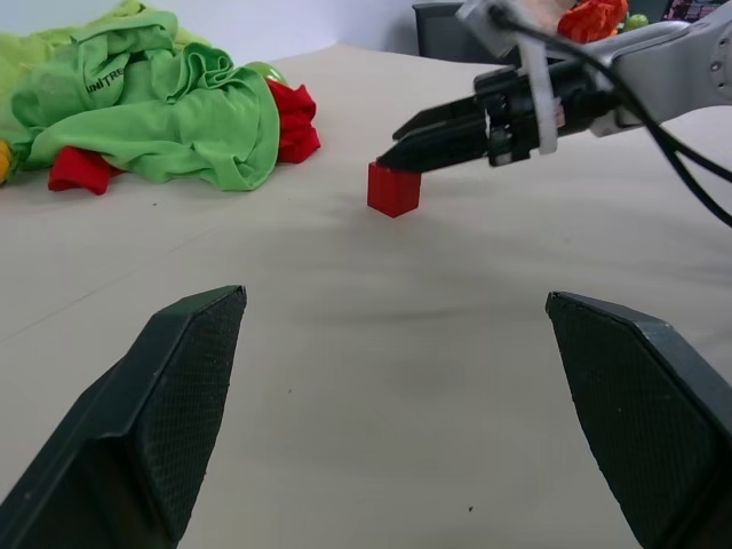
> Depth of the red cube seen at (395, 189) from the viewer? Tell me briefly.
The depth is 0.350 meters.
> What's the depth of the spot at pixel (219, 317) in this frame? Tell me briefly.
I'd estimate 0.085 meters.
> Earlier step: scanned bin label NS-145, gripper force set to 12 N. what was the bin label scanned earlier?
NS-145
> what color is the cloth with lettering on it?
green
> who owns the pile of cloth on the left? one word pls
Unknown
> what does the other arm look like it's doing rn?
It seems to be picking up or placing a small red block on the table.
